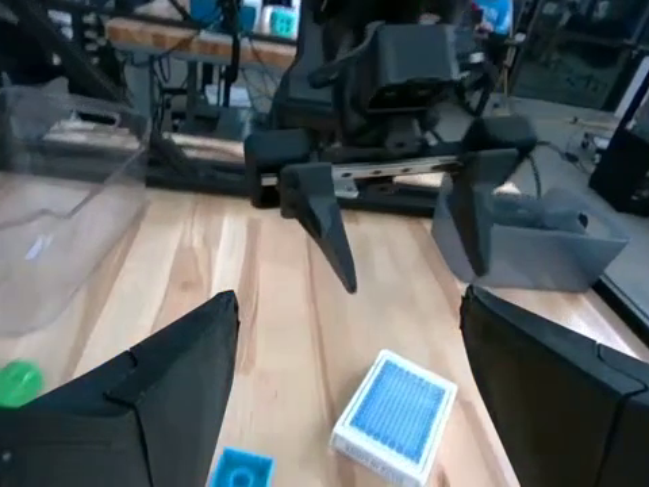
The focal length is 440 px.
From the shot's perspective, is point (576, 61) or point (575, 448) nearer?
point (575, 448)

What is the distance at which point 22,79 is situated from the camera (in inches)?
19.19

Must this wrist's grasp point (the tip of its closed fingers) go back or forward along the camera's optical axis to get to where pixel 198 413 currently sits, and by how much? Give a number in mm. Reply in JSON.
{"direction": "back", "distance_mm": 31}

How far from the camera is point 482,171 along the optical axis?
0.893ft

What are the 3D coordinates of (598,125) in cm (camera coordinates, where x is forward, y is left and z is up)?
(445.5, -277.4, 119.9)

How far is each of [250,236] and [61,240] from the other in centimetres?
21.3

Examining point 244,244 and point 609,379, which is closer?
point 609,379

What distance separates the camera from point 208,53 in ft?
4.655

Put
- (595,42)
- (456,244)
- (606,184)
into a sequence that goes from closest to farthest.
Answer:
(456,244)
(606,184)
(595,42)

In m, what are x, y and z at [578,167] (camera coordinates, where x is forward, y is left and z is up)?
(3.586, -2.063, 0.622)

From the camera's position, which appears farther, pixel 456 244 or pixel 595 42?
pixel 595 42

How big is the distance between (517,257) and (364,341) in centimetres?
21.3

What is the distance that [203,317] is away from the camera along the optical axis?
89 mm

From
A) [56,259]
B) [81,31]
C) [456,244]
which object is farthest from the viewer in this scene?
[81,31]

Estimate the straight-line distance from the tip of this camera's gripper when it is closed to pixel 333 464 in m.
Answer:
0.229

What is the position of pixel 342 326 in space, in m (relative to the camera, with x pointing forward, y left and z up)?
(0.410, -0.017, -0.077)

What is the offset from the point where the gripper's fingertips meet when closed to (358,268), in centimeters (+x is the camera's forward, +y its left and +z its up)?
(38.4, -2.9, -1.0)

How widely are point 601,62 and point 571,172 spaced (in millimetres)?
2011

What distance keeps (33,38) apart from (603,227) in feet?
2.256

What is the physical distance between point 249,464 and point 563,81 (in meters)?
5.419

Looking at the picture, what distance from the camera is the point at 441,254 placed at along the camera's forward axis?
547mm

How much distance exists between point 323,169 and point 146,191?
36.8cm

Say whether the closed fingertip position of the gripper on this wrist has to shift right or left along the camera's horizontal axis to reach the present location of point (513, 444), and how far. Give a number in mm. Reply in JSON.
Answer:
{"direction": "right", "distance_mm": 28}

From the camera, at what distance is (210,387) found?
0.277 feet

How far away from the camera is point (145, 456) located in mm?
60

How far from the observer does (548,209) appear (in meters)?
0.593

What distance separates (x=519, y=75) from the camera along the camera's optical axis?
182.08 inches
